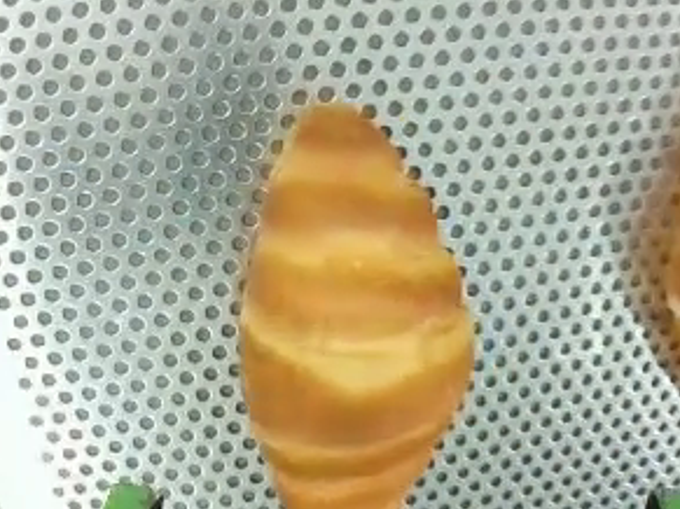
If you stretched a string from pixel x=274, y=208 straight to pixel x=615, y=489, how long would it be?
18 centimeters
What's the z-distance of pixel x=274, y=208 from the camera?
23 centimeters
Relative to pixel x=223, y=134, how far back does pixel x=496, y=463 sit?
5 centimeters
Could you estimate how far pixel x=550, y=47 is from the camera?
26 centimeters
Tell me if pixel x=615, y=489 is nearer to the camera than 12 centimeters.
No
